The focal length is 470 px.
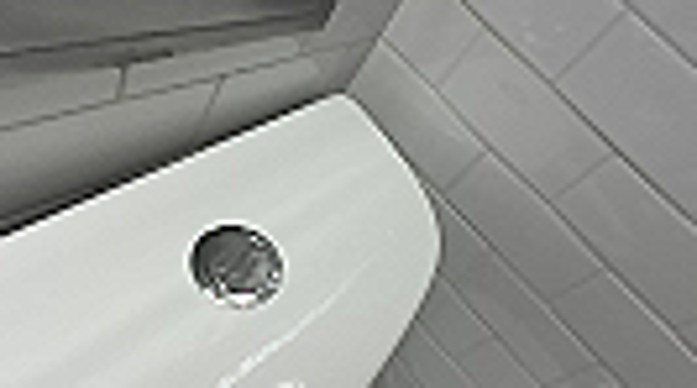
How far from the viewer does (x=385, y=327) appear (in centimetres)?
32.7

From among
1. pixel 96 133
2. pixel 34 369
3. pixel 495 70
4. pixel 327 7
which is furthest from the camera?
pixel 495 70

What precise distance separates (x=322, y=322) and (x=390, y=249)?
9.2 centimetres

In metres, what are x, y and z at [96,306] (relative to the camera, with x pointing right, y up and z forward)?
(-0.134, -0.061, 0.252)

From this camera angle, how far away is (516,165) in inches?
17.52

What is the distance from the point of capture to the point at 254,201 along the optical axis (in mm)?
342

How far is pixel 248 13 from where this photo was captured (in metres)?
0.292

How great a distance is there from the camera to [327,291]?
12.70 inches

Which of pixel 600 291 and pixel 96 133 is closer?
pixel 96 133

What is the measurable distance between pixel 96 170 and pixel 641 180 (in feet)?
1.368

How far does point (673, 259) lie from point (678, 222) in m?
0.035

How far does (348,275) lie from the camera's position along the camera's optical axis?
339 millimetres

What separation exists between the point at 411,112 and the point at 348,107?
0.232ft

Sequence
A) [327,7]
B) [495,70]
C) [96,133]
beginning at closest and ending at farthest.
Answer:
[96,133] → [327,7] → [495,70]

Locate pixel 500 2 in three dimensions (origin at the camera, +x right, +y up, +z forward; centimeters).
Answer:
(13.0, 16.3, 40.6)

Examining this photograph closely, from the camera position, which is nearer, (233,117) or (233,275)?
(233,275)

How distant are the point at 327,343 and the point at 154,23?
0.684ft

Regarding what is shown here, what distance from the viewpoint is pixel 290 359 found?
0.284 m

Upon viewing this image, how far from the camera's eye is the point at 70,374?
229mm

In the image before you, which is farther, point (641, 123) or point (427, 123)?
point (427, 123)

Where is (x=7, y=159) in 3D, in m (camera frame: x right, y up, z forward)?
(-0.178, 0.017, 0.253)

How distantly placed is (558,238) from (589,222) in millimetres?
34

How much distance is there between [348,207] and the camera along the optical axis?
0.379 metres
